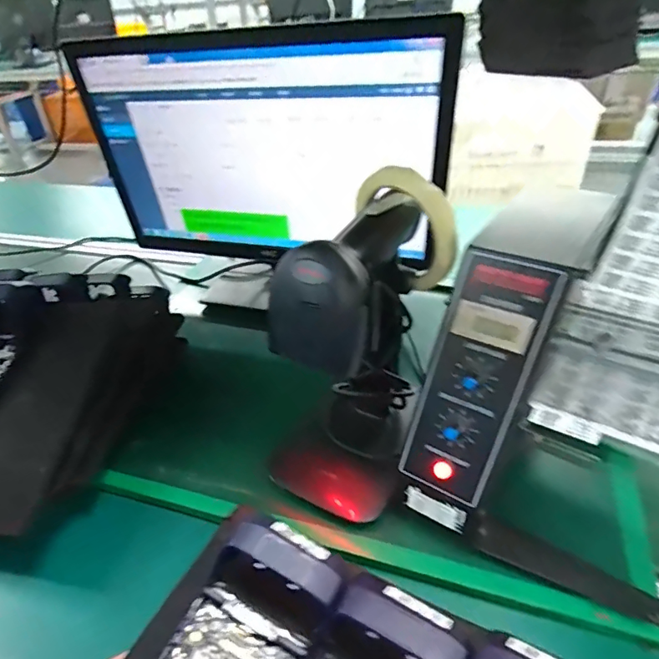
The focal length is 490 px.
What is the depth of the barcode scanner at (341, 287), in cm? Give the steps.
Opposite edges: (383, 196), (383, 366)
Physical size ≈ 11.7 cm
Size in pixels = 366 - 196 = 170 px
Distance = focal length * physical size / size in pixels = 490 * 11.7 / 170 = 33.7 cm
